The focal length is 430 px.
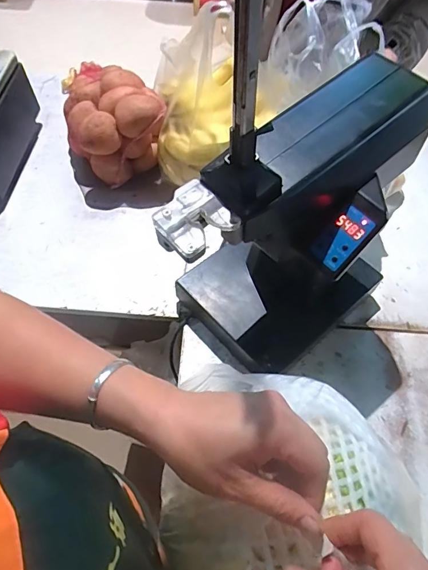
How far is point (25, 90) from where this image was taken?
80.7 cm

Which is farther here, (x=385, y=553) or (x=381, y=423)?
(x=381, y=423)

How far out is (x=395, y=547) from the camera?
22.7cm

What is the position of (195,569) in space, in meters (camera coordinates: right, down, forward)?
(-0.014, 0.215, 0.325)

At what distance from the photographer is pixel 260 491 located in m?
0.26

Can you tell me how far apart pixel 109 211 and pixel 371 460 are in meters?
0.62

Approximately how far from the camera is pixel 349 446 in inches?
13.85

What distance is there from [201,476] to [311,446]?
0.07 meters

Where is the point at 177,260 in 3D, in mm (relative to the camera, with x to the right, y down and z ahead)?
(-63, -42, 738)

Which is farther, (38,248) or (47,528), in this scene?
(38,248)

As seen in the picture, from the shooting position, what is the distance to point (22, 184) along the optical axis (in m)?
0.81

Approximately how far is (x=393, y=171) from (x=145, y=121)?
39.2 cm

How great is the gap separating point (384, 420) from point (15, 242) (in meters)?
0.66

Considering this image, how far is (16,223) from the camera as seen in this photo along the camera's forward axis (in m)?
0.78

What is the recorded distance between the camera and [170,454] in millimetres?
271

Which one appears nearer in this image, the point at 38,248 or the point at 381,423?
the point at 381,423

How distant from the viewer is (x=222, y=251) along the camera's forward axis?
2.231 ft

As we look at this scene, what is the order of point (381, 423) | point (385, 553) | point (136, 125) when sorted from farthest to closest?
1. point (136, 125)
2. point (381, 423)
3. point (385, 553)

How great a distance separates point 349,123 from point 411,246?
43.7 cm

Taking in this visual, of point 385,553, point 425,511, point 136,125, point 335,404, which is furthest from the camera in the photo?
point 136,125

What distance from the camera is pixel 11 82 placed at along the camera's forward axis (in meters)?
0.76

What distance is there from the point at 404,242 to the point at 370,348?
221mm

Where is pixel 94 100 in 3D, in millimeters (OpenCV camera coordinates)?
(-207, -319, 738)
